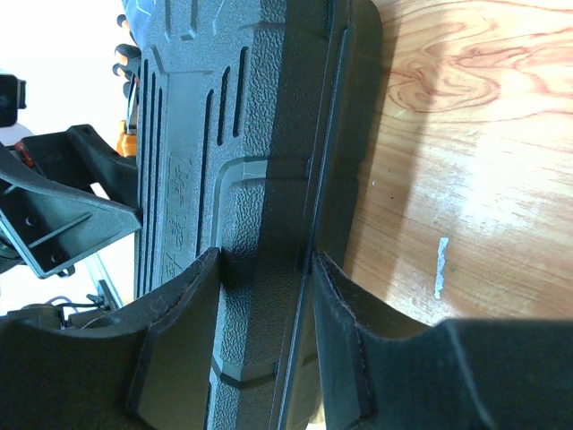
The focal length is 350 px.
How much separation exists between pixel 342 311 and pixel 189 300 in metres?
0.04

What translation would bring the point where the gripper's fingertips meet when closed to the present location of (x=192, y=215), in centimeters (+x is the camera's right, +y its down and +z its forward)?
(-3.6, -1.8, 1.2)

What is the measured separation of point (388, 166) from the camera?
0.510 feet

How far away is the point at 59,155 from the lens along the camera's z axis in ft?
0.91

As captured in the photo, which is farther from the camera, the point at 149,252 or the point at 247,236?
the point at 149,252

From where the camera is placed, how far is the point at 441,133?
135 millimetres

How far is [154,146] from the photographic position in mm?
191

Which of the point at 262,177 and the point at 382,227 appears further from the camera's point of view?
the point at 382,227

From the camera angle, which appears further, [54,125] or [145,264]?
[54,125]

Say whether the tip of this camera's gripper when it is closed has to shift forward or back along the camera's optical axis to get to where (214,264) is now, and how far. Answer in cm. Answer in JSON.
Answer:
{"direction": "back", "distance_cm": 2.3}

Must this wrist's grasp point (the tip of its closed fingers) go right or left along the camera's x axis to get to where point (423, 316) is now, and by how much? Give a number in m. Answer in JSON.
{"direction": "right", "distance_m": 0.065}

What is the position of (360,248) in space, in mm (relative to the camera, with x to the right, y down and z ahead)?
(37, 18, 171)

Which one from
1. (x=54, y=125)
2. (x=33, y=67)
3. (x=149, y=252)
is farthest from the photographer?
(x=54, y=125)

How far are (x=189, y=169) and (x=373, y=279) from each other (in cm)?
10.0

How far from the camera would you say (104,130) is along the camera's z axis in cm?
56.4

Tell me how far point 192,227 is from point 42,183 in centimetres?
13.5

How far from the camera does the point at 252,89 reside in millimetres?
115

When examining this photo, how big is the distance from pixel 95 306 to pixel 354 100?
646 mm

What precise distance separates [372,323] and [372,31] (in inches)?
4.58

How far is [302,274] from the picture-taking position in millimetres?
138

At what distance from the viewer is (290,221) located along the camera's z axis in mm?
128

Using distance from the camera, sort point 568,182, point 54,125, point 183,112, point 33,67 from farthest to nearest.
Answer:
point 54,125 → point 33,67 → point 183,112 → point 568,182

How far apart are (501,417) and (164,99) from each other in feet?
0.60

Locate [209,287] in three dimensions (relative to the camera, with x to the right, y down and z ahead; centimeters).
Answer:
(-2.1, 2.1, 10.0)

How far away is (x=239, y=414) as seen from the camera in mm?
147

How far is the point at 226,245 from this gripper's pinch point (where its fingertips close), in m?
0.02

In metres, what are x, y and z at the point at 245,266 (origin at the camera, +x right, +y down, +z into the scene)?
(-0.014, 0.020, 0.129)
